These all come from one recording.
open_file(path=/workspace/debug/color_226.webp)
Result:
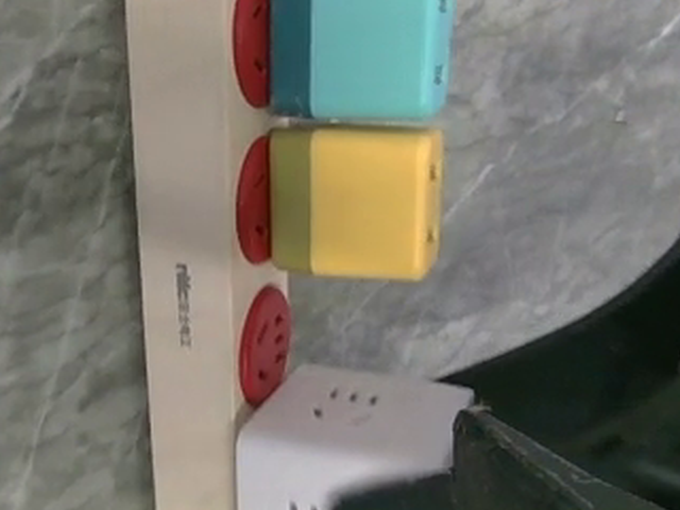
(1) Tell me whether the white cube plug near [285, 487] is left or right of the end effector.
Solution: right
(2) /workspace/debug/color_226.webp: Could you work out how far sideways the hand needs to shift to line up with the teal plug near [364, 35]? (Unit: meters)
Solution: 0.033 meters right
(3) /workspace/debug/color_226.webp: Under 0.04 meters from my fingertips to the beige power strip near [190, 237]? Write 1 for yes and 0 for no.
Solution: 0
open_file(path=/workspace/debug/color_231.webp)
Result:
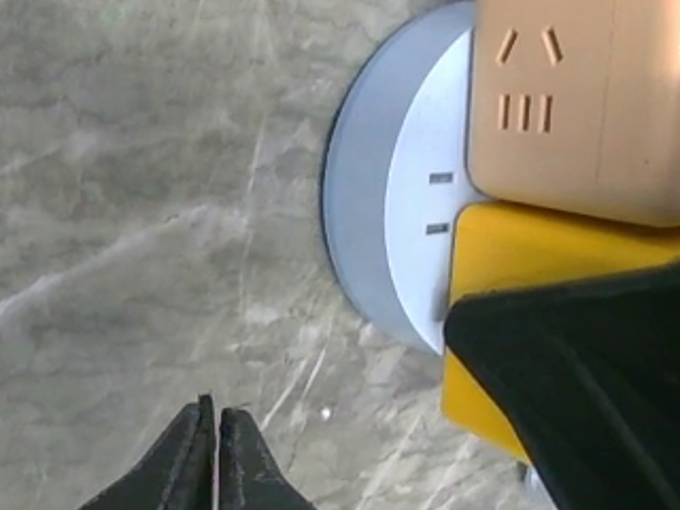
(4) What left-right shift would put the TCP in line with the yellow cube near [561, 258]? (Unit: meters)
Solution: 0.073 meters right
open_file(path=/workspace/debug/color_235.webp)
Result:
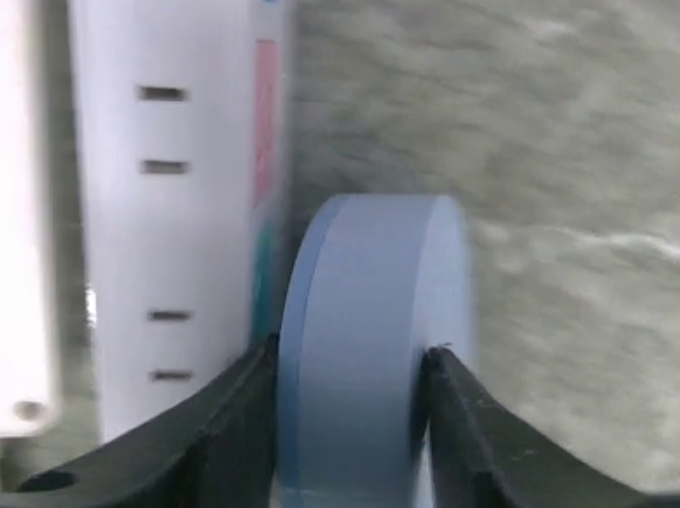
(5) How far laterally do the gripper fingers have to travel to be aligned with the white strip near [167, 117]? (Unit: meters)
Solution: 0.033 meters left
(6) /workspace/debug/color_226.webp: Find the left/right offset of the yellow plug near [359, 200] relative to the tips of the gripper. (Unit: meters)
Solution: 0.035 meters right
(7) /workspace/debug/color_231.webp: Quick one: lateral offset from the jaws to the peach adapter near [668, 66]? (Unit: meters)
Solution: 0.082 meters right
